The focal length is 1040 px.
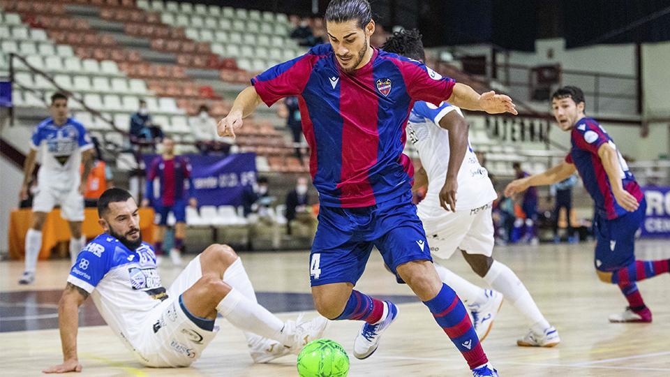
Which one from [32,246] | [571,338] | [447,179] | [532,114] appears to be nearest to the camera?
[447,179]

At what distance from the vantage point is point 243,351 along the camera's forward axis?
630cm

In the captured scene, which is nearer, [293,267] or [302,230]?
[293,267]

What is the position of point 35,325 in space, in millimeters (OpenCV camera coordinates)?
(-2276, 1041, 7879)

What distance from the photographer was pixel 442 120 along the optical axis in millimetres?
5953

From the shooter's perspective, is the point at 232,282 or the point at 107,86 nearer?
the point at 232,282

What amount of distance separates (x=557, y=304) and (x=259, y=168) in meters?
13.2

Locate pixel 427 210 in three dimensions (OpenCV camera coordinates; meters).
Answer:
(0.57, 0.13, 6.35)

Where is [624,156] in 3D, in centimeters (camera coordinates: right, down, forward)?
(876, -98, 3141)

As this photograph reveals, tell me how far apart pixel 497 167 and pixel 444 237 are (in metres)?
21.0

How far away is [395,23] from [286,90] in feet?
86.5

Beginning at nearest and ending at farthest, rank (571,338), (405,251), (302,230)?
(405,251)
(571,338)
(302,230)

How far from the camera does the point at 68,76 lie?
2138cm

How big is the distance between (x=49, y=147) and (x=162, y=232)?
4297 millimetres

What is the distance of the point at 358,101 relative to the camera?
4.74m

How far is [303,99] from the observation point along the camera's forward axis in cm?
488

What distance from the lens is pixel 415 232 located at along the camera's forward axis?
4680 mm

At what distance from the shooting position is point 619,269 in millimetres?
7676

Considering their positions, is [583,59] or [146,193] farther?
[583,59]

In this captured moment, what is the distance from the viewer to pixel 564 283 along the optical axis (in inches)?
463

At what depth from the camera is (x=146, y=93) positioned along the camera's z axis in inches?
884

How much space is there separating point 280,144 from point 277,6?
7552mm

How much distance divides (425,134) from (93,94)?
53.1 ft
